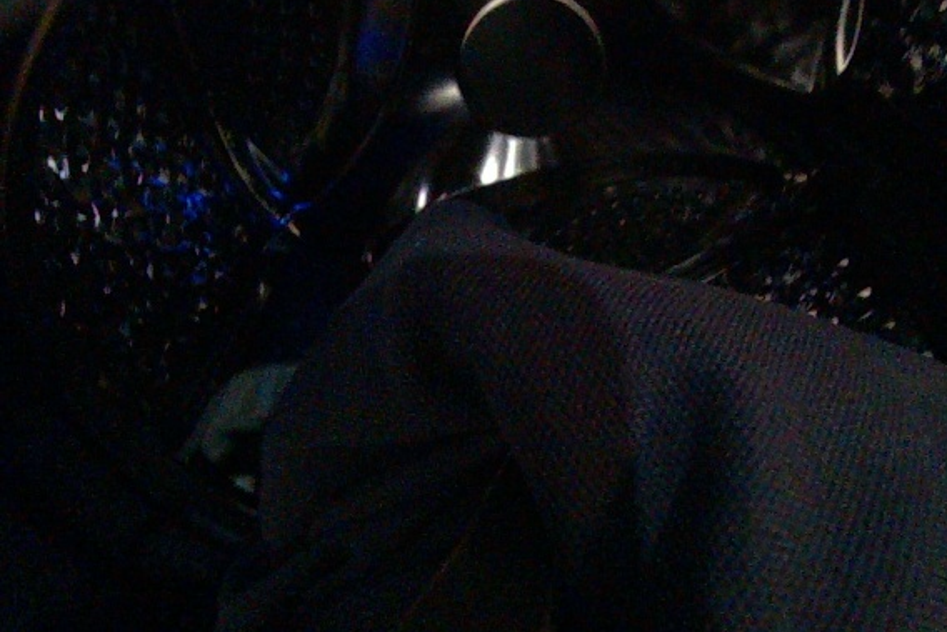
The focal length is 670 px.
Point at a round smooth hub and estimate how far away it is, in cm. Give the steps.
Position in the image: (529, 60)
Opposite edges: (475, 113), (581, 7)
Size in pixels = sqrt((581 - 475)^2 + (113 - 7)^2) = 150 px
Actual size ≈ 10.9 cm
Depth = focal length * actual size / size in pixels = 670 * 10.9 / 150 = 48.7 cm
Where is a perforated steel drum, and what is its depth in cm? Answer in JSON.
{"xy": [134, 179], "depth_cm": 36.9}
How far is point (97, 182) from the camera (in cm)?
34.1
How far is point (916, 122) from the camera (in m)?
0.415
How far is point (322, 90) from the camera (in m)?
0.487
